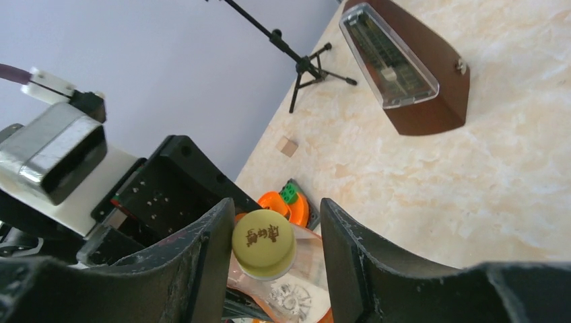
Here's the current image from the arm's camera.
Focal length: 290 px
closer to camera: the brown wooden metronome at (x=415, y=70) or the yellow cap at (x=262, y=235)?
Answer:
the yellow cap
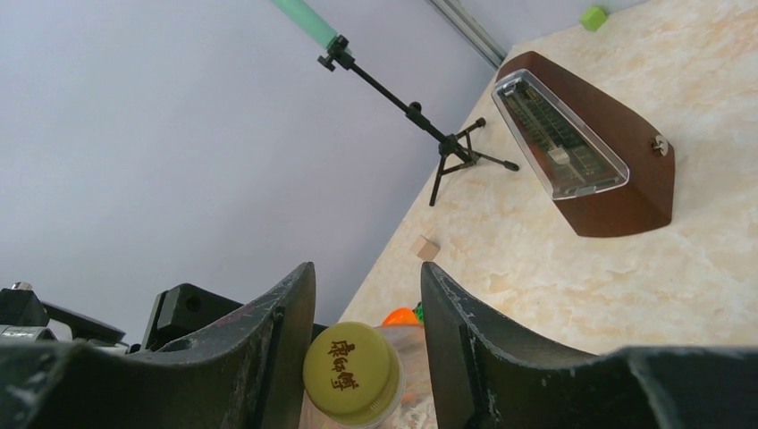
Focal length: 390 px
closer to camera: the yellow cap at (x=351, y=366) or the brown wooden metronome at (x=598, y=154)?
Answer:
the yellow cap
